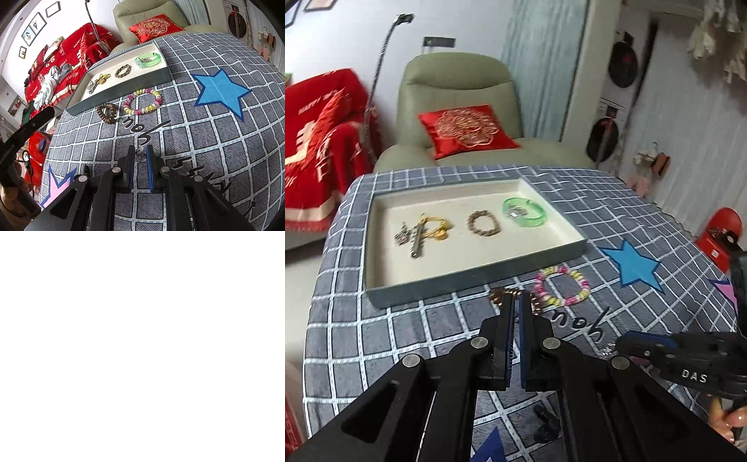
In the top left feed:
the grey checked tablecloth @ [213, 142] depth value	11.7 centimeters
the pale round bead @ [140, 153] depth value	13.6 centimeters
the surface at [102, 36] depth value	105.2 centimeters
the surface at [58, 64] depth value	122.0 centimeters
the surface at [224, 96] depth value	14.1 centimeters
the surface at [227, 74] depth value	16.1 centimeters
